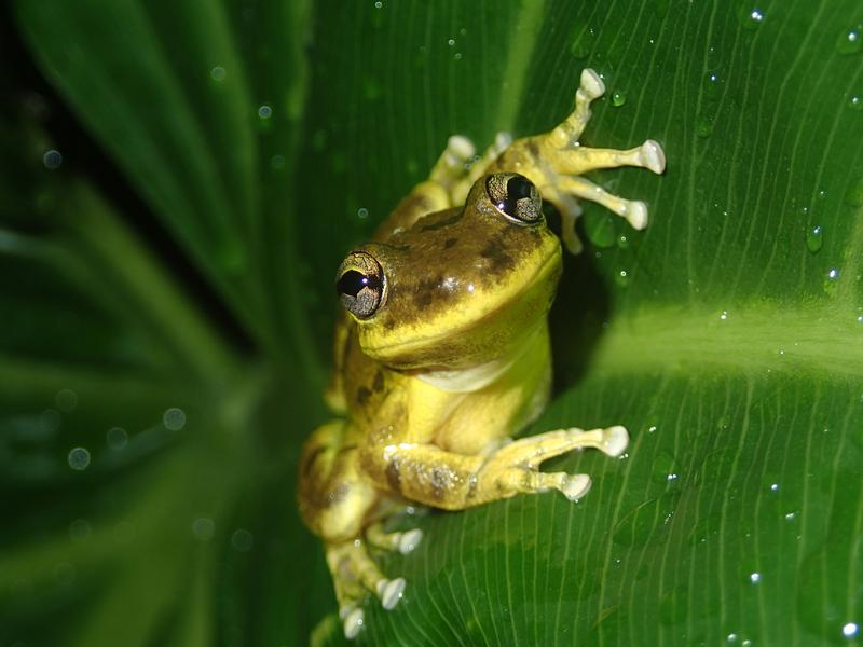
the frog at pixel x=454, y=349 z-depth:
9.6 cm
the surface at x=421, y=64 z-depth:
10.9 cm
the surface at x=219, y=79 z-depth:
13.2 cm
